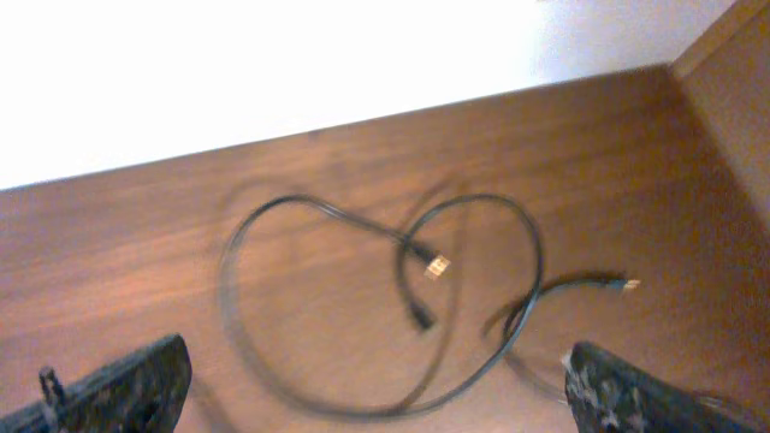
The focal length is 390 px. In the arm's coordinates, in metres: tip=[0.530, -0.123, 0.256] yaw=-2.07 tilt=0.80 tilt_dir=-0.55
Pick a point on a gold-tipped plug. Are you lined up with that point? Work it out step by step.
Gold-tipped plug: at (439, 264)
Where the gripper would land if it went straight down: (366, 364)
Offset right in the picture ≈ 0.067 m
Offset up in the picture ≈ 0.091 m
Picture right, in the arm's axes = (cos(yaw), sin(yaw)) = (cos(-2.07), sin(-2.07)) = (-0.479, -0.878)
Picture up, in the arm's axes = (-sin(yaw), cos(yaw)) = (0.878, -0.479)
Move = offset right * picture right + offset up * picture up = 0.067 * (-0.479, -0.878) + 0.091 * (0.878, -0.479) = (0.048, -0.102) m
Target = tip + move = (0.530, -0.123) + (0.048, -0.102) = (0.578, -0.225) m
Length of the move = sqrt(0.048^2 + (-0.102)^2) = 0.113 m
Lined up (within 0.02 m)? 0.113 >= 0.02, so no
